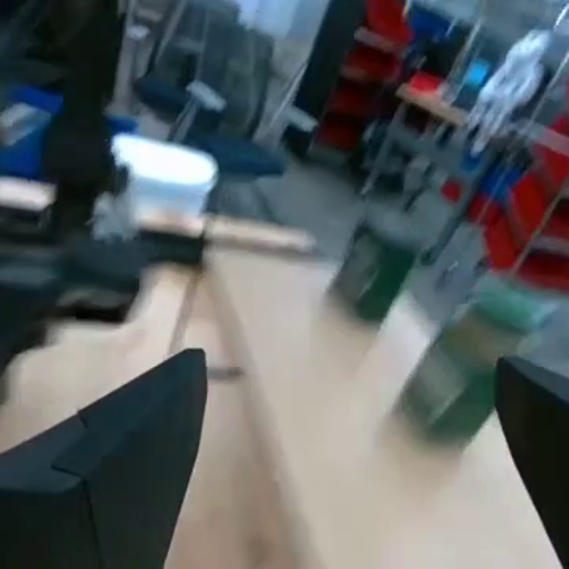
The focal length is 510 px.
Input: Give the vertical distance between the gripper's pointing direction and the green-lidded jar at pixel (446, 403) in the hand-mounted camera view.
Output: 115 millimetres down
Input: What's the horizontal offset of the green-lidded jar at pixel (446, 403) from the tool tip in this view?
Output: 73 millimetres to the right
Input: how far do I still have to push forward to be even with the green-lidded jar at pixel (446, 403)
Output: 166 millimetres
